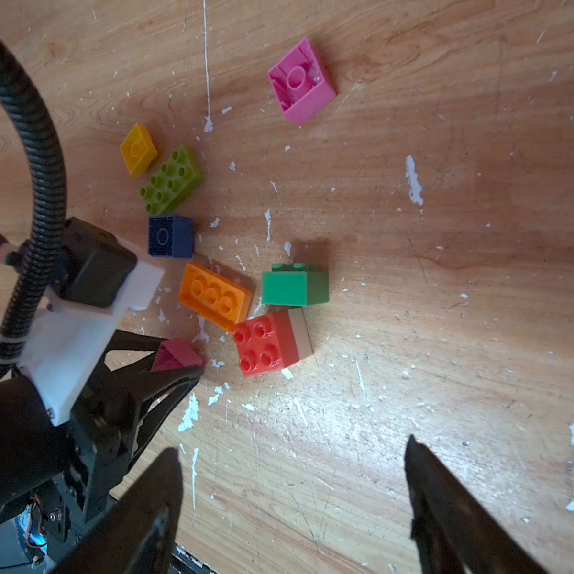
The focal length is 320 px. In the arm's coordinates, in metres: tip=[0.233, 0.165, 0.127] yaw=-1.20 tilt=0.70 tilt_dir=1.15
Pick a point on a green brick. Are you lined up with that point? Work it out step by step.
Green brick: at (295, 285)
Spot straight below the gripper: (392, 372)
Gap right in the image ≈ -0.049 m
Gap up in the image ≈ 0.049 m
Image right, in the arm's axes = (cos(yaw), sin(yaw)) = (cos(-1.20), sin(-1.20)) = (0.362, -0.932)
Image up, in the arm's axes = (-sin(yaw), cos(yaw)) = (0.932, 0.362)
Move = gap right * image right + gap up * image up = -0.049 * (0.362, -0.932) + 0.049 * (0.932, 0.362) = (0.028, 0.063) m
Target = tip + move = (0.233, 0.165) + (0.028, 0.063) = (0.261, 0.228) m
Distance to move = sqrt(0.028^2 + 0.063^2) = 0.069 m
Lined up (within 0.02 m)? 0.069 >= 0.02, so no
